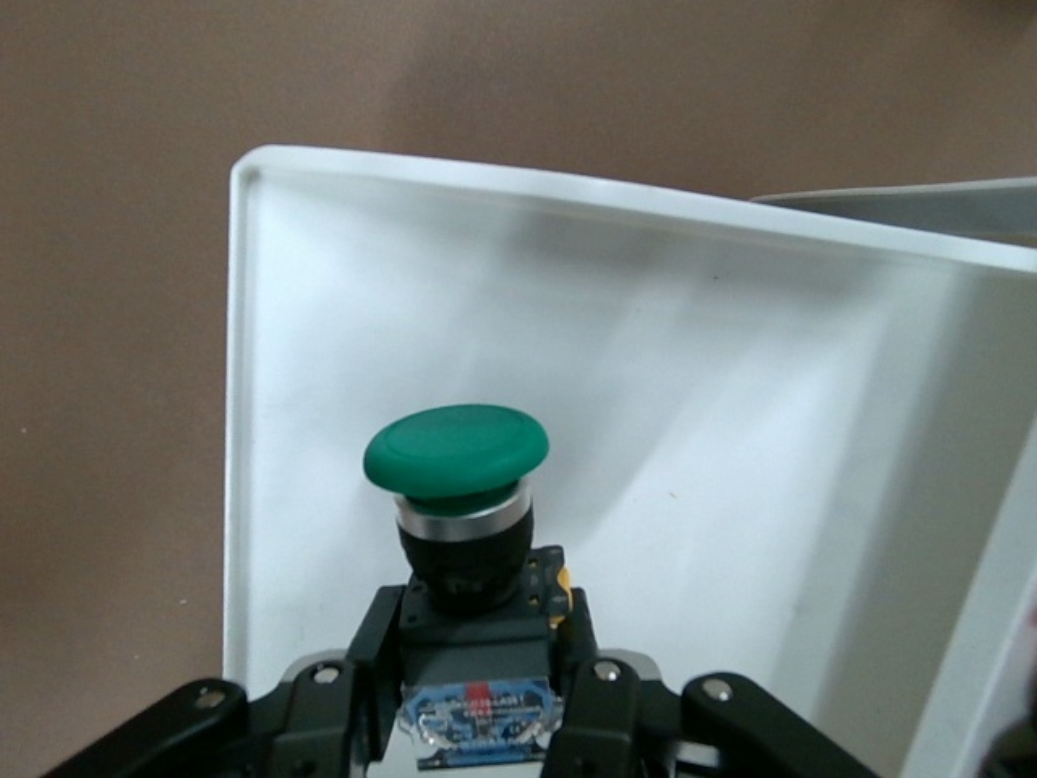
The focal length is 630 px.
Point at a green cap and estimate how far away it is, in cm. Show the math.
Location: (451, 453)
Endpoints: (366, 469), (545, 434)
Size in pixels = √((545 − 366)² + (469 − 434)²) = 182 px
True size ≈ 3.8 cm
Depth = focal length × true size ÷ size in pixels = 630 × 3.8 ÷ 182 = 13.2 cm
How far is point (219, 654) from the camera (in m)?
0.28
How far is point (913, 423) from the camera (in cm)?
18.4
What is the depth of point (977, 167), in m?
0.28
